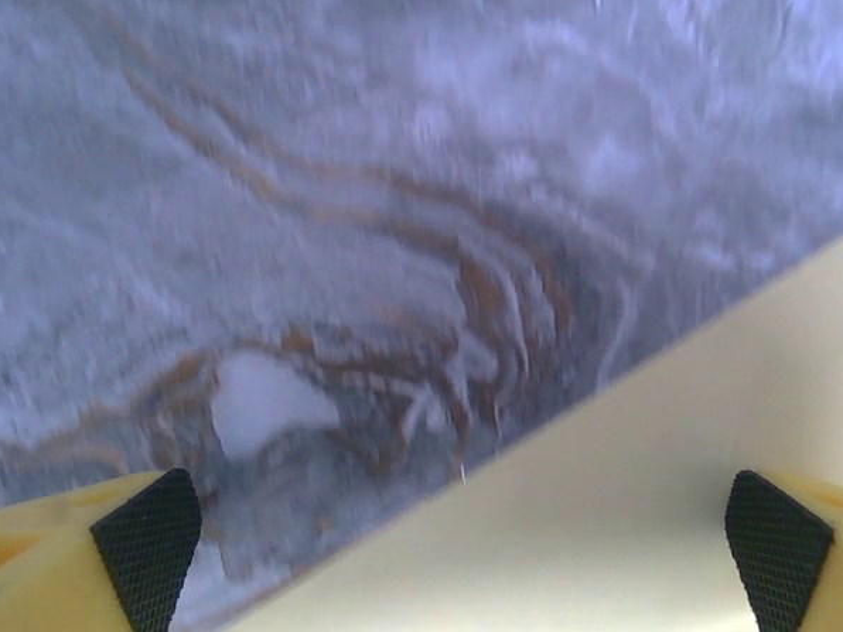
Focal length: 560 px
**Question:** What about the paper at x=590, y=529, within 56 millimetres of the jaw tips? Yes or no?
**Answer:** yes

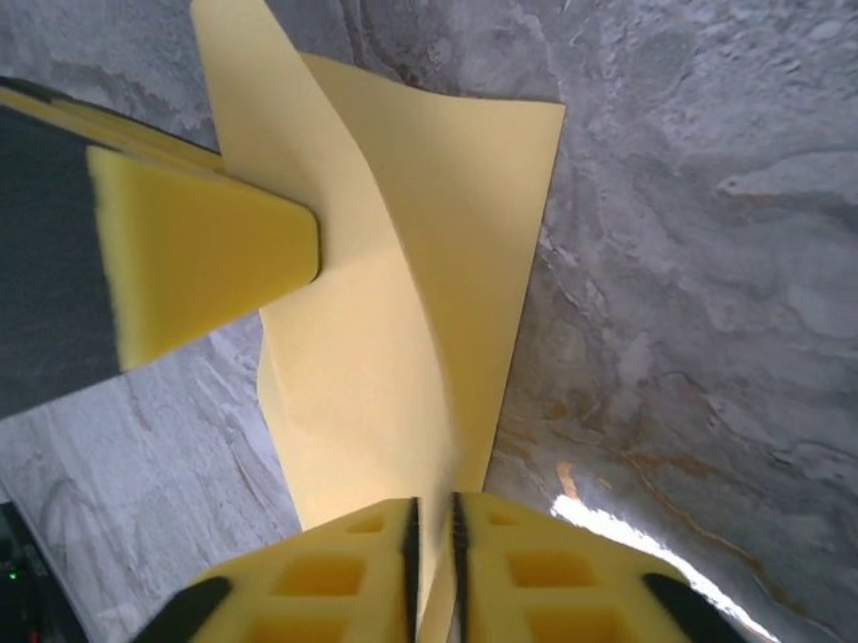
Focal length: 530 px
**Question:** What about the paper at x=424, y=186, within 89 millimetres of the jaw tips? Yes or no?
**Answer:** yes

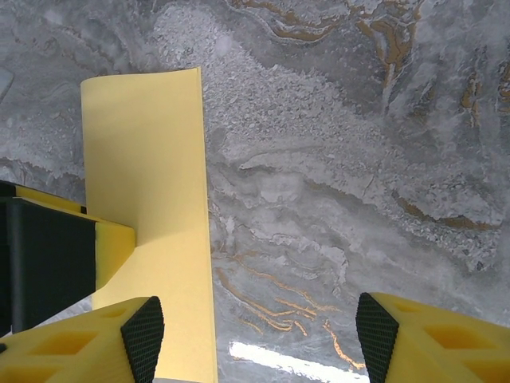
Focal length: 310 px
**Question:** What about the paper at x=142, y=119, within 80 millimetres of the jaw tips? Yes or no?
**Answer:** no

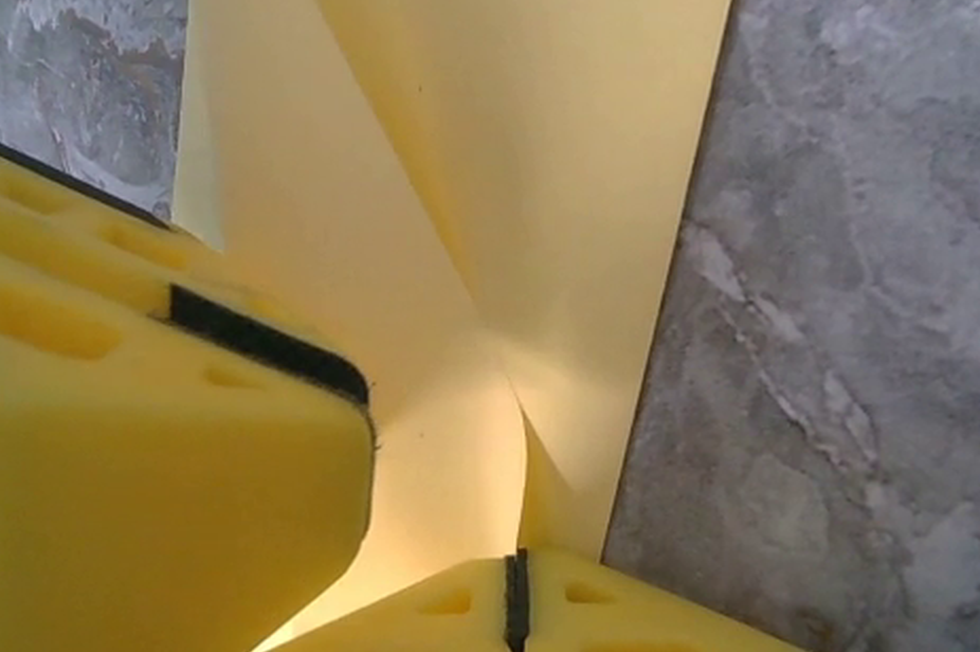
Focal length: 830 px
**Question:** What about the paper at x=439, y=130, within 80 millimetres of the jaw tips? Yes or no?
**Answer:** yes

